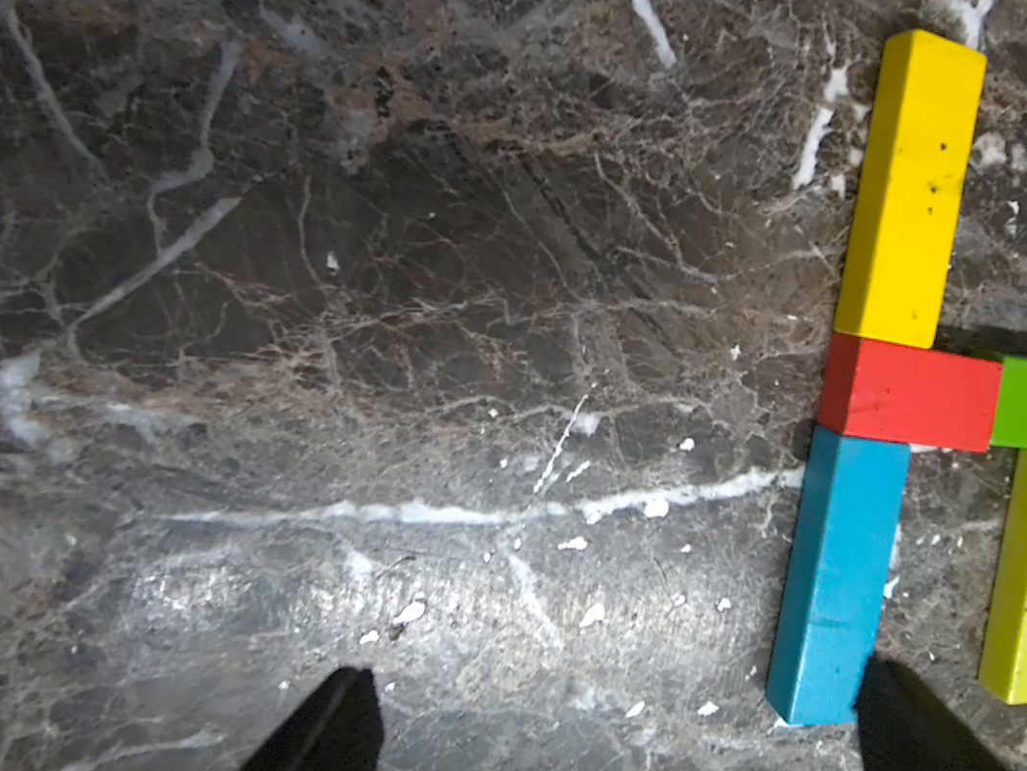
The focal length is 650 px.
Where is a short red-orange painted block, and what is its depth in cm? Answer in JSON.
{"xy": [898, 393], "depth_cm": 20.9}
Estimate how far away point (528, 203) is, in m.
0.182
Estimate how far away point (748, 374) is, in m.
0.209
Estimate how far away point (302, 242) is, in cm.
16.5
